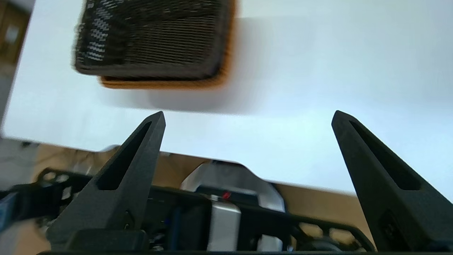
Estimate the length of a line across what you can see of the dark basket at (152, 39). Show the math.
Physical size ≈ 32.4 cm
Edge pixels: (74, 44), (233, 44)
Apparent size = 233 - 74 = 159 px
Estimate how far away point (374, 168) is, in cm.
8.8
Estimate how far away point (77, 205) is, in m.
0.071
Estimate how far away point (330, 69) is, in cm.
42.7
